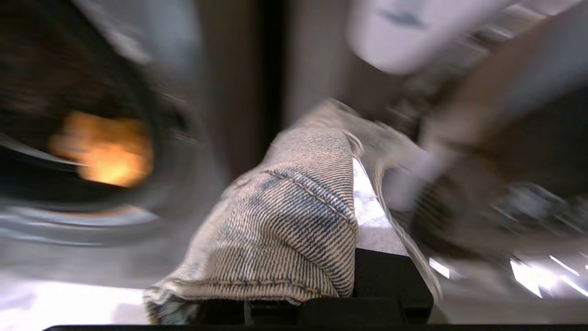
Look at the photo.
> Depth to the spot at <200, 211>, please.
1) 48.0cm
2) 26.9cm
1)
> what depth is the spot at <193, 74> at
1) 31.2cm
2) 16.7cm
1)
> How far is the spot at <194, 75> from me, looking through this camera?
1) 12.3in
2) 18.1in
1)
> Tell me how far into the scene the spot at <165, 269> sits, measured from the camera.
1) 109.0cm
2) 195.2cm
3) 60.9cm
3)
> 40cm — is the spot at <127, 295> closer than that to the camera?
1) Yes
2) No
2)
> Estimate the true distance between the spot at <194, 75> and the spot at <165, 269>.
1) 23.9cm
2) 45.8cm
2)
